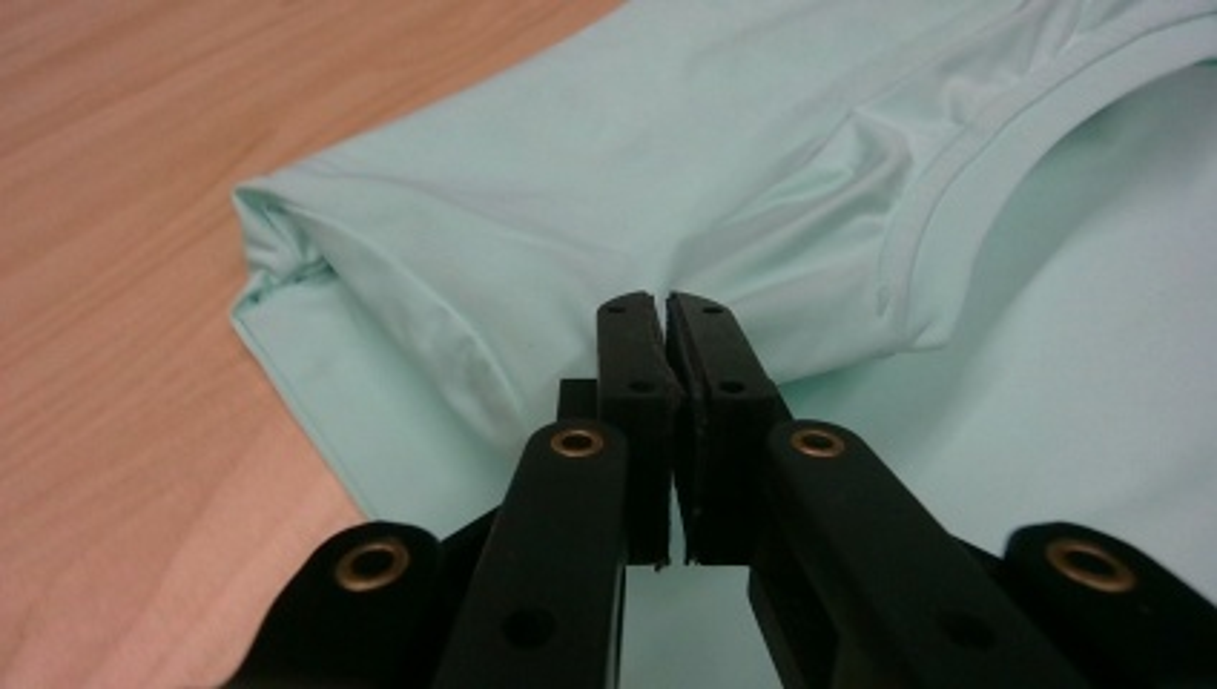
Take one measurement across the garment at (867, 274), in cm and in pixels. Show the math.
Physical span ≈ 28.3 cm
Endpoints: (254, 274), (1204, 274)
Apparent span = 1204 − 254 = 950 px
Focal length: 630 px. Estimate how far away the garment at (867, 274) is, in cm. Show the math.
Distance from the camera = focal length × physical span / apparent span = 630 × 28.3 / 950 = 18.8 cm
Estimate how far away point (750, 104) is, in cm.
20.3
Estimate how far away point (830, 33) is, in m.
0.214
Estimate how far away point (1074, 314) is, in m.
0.184
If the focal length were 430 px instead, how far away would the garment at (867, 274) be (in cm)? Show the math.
Distance from the camera = focal length × physical span / apparent span = 430 × 28.3 / 950 = 12.8 cm
